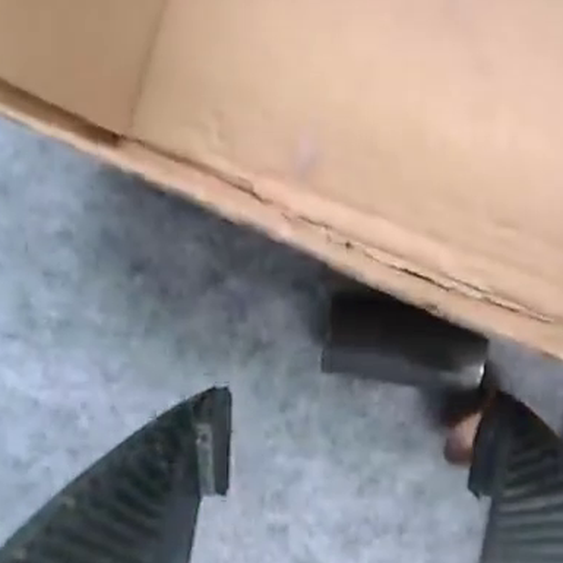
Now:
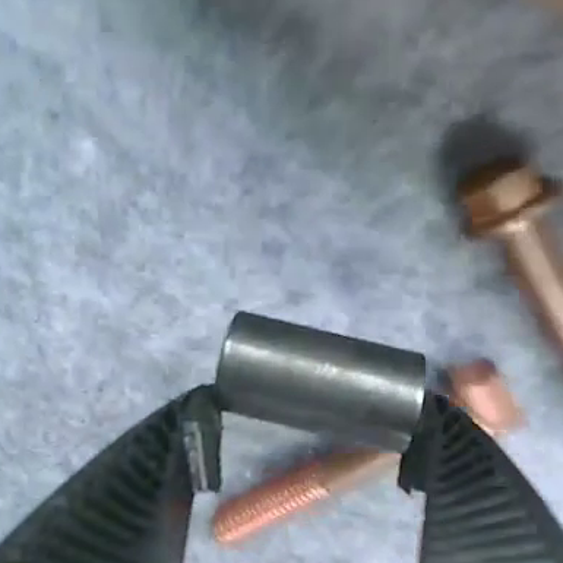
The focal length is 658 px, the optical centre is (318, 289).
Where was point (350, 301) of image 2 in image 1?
[346, 561]
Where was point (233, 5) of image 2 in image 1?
[194, 337]
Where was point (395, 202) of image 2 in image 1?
[365, 468]
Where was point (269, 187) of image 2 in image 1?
[254, 475]
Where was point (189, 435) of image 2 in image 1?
on the gripper
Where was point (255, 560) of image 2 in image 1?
out of view
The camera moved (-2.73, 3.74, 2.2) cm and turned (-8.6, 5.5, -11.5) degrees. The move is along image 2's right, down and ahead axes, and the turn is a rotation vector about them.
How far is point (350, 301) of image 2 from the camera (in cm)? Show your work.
Match in image 1: (346, 561)
Lens distortion: small
Corrected for the turn = (346, 561) rotated by (8.6, -5.5, 11.5) degrees = (240, 447)
Shift in y = 447 - 301 = 146 px
Pixels from centre = 447 - 289 = 158 px
Depth = (focal length * move down - pixels from centre * move ahead) / shift = (658 * 3.74 - 158 * 2.2) / 146 = (2460.92 - 347.6) / 146 = 2113.32 / 146 = 14.5 cm
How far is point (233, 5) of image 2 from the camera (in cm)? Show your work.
Match in image 1: (194, 337)
Lens distortion: small
Corrected for the turn = (194, 337) rotated by (8.6, -5.5, 11.5) degrees = (130, 206)
Shift in y = 206 - 5 = 201 px
Pixels from centre = 206 - 289 = -83 px
Depth = (focal length * move down - pixels from centre * move ahead) / shift = (658 * 3.74 - (-83) * 2.2) / 201 = (2460.92 - (-182.6)) / 201 = 2643.52 / 201 = 13.2 cm
